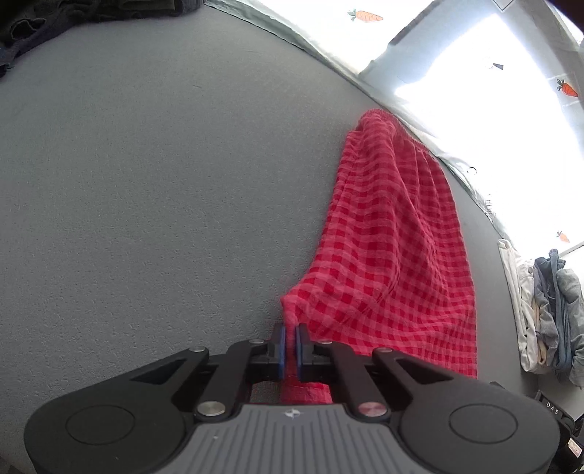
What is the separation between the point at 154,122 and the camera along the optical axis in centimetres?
19.1

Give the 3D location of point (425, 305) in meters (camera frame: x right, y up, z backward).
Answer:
(0.131, -0.040, -0.243)

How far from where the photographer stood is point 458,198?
48.9cm

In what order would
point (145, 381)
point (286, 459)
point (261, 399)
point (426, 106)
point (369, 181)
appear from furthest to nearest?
point (426, 106), point (369, 181), point (261, 399), point (145, 381), point (286, 459)

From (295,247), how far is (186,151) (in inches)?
4.70

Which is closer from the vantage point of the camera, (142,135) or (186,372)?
(186,372)

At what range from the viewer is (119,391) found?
60mm

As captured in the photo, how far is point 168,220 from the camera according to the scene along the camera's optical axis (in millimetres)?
170

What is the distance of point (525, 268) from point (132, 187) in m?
0.77

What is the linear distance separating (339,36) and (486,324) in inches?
23.24

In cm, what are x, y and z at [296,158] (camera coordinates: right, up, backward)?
(0.5, 10.6, -25.9)

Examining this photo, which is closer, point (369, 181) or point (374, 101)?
point (369, 181)

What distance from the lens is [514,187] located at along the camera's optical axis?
50.9cm

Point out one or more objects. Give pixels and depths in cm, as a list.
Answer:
- red checked garment (394,248): 22.1 cm

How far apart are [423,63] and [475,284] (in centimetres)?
42.4

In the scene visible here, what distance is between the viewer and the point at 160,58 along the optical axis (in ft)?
0.73

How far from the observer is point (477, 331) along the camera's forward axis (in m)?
0.34

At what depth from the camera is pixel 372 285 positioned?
0.21 metres
